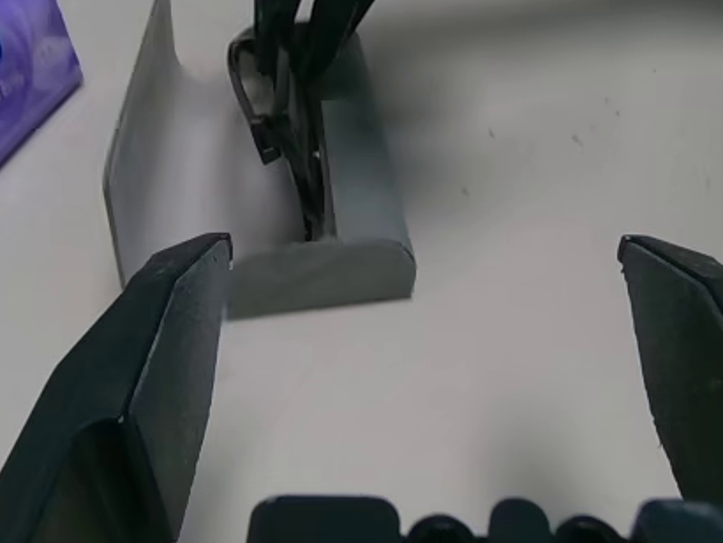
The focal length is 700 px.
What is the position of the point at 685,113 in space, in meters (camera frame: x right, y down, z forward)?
(0.133, -0.065, 0.275)

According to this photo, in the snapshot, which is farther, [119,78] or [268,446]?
[119,78]

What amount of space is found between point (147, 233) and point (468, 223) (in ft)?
0.35

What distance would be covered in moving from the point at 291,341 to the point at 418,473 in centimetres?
5.6

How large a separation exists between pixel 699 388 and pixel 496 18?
29.7 cm

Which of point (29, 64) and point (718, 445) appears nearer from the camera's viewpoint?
point (718, 445)

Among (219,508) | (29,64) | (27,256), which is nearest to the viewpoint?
(219,508)

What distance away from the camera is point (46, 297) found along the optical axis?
0.737 feet

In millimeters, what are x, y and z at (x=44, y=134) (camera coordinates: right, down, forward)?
(-136, -59, 295)

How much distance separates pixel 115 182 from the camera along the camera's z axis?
0.19 m

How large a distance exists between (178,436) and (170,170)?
187 mm

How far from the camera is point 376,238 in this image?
19.8cm

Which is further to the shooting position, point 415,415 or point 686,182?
point 686,182

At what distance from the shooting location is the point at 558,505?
0.16 metres

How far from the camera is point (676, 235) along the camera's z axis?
224 millimetres

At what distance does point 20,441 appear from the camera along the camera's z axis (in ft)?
0.25

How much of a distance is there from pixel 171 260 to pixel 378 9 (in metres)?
0.30

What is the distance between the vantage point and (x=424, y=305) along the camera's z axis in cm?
21.0

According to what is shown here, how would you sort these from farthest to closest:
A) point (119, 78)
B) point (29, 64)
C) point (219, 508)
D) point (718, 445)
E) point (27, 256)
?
point (119, 78)
point (29, 64)
point (27, 256)
point (219, 508)
point (718, 445)

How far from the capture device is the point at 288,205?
248mm

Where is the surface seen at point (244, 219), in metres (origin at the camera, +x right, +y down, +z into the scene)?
(-0.041, -0.019, 0.243)

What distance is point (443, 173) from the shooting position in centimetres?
25.7

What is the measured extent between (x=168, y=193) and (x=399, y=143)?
9.1 centimetres
